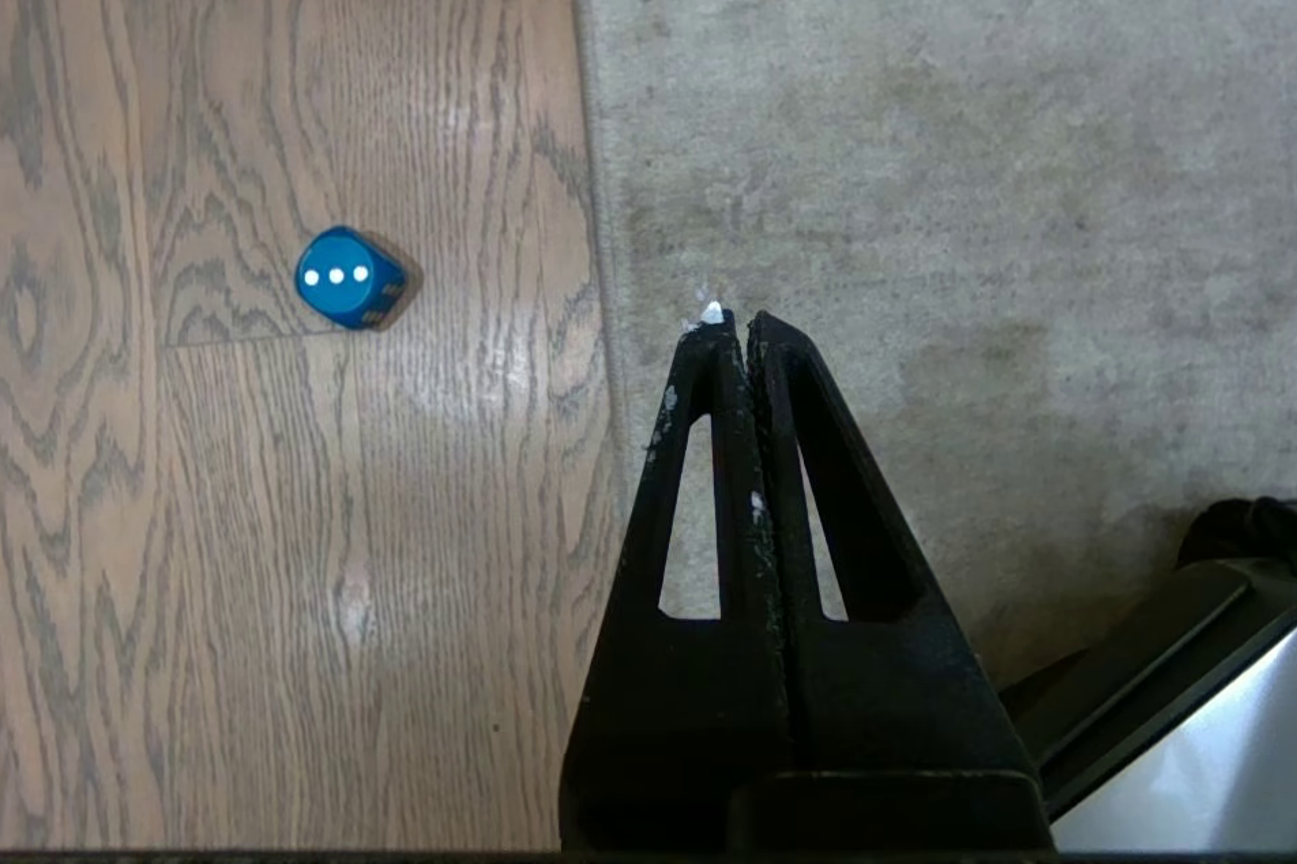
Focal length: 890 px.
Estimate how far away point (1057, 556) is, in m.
0.558
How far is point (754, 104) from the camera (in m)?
0.561
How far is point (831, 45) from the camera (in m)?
0.560
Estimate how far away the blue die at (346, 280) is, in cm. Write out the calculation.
True span ≈ 5.1 cm
Edge pixels: (322, 314), (373, 245)
Apparent span = sqrt((373 - 322)^2 + (314 - 245)^2) = 86 px
Depth = focal length * true span / apparent span = 890 * 5.1 / 86 = 52.8 cm
